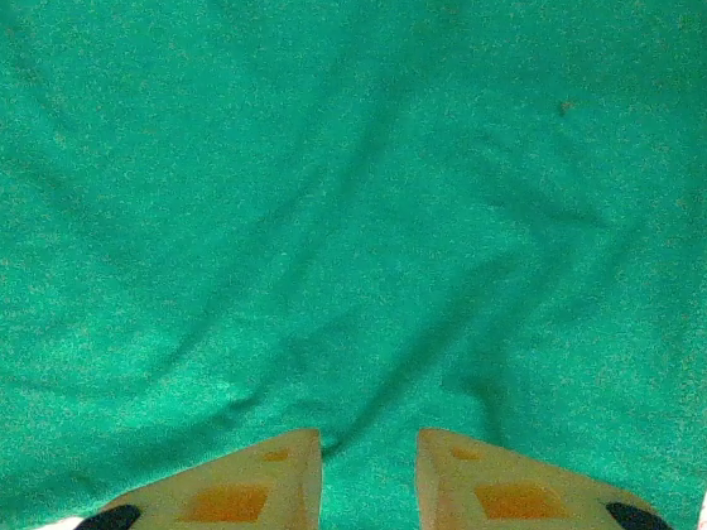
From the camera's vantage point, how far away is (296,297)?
0.807ft

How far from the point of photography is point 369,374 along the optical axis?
24.0 centimetres

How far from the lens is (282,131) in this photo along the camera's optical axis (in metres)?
0.236

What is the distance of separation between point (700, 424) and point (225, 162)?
0.245m

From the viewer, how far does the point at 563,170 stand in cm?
20.4

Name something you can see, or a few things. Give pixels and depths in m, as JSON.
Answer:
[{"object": "cloth", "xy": [335, 189], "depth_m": 0.232}]

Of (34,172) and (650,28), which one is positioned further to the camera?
(34,172)

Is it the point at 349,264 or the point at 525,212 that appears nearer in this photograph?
the point at 525,212

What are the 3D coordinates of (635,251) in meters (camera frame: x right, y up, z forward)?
(0.117, 0.005, 0.201)

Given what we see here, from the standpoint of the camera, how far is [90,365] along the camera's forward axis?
0.949ft

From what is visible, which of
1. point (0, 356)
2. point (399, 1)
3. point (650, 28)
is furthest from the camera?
point (0, 356)

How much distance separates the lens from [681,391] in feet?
0.671

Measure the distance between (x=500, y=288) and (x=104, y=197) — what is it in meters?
0.213

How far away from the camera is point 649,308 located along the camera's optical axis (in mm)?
203

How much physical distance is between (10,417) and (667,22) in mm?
409

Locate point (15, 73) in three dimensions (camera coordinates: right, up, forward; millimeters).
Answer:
(-187, 106, 274)

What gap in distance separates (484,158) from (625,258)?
2.83 inches

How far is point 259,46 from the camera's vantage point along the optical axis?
233 millimetres
